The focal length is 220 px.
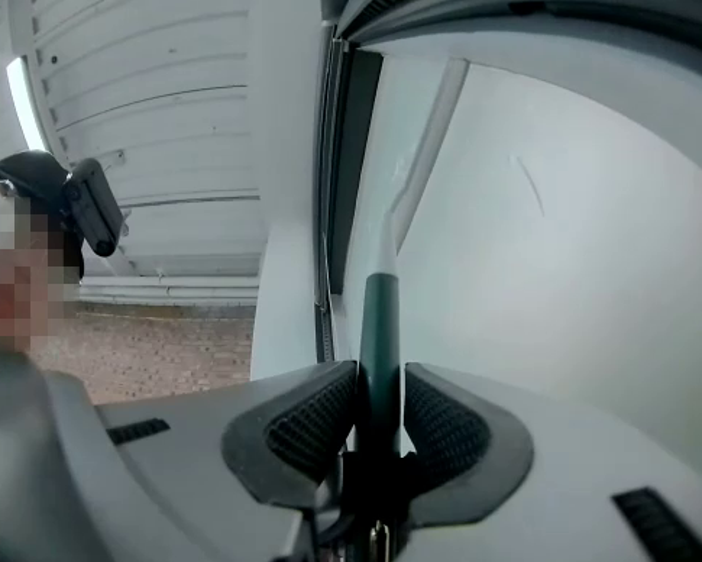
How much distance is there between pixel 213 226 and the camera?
1.688 metres

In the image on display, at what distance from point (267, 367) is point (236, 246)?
4.831 feet

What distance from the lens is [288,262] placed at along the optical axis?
103.7 cm

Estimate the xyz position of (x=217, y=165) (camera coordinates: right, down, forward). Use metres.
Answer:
(-0.948, -0.771, 1.305)

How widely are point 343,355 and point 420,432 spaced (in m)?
0.683

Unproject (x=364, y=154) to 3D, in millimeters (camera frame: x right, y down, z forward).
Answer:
(23, -275, 428)

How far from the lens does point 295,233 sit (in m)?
1.152

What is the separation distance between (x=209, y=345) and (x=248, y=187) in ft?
4.483

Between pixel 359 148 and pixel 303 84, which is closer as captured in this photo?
pixel 359 148

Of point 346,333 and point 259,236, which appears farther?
point 259,236

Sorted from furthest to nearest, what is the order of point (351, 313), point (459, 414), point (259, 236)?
point (259, 236)
point (351, 313)
point (459, 414)

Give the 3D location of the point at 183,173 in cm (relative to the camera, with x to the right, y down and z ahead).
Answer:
(-124.2, -74.1, 129.6)

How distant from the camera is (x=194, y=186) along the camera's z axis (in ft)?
4.571

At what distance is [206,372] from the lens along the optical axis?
1639 millimetres

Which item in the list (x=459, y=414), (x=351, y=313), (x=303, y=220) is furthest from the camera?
(x=303, y=220)

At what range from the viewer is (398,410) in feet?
0.334

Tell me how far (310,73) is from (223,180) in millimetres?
981

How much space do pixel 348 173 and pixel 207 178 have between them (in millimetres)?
1464

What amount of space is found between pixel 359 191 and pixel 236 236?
1648 mm

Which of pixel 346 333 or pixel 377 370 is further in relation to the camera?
pixel 346 333

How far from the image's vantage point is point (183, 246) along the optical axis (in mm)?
1810

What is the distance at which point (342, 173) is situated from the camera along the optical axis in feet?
1.503

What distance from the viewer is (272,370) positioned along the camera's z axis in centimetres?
76.2
